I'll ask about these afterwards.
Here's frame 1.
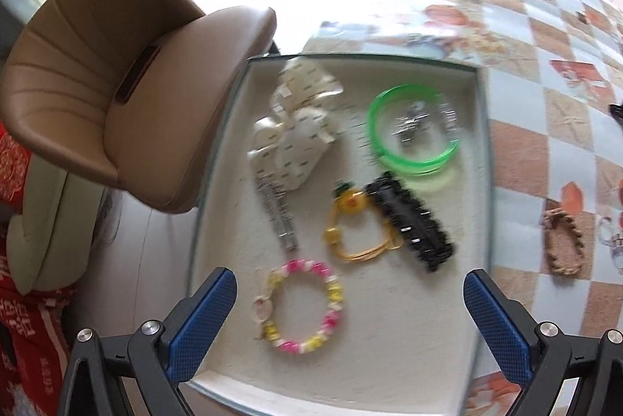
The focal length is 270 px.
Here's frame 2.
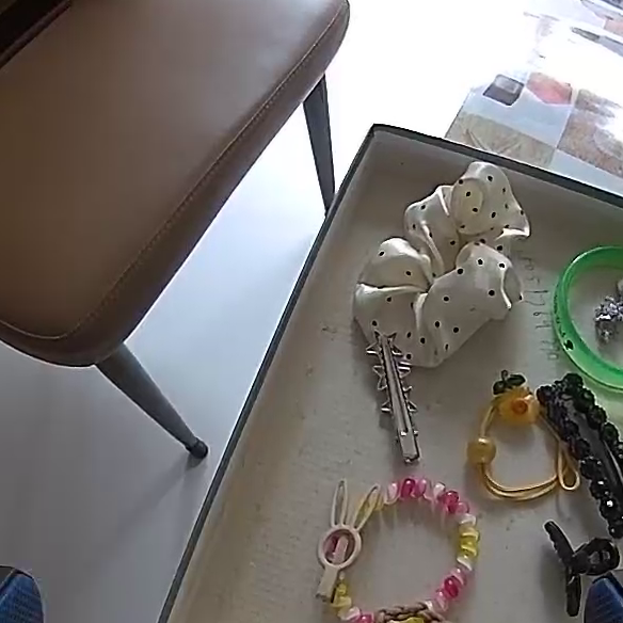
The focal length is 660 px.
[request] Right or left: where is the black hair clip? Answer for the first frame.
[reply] right
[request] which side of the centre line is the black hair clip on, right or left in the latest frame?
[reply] right
